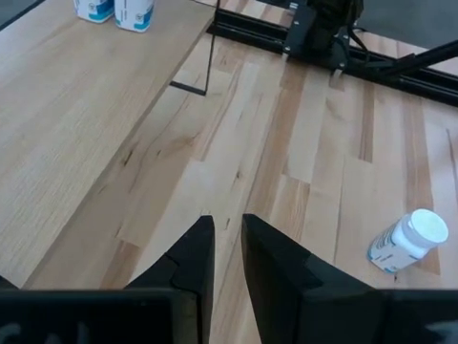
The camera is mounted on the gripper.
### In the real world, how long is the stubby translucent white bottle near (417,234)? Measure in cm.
9.0 cm end to end.

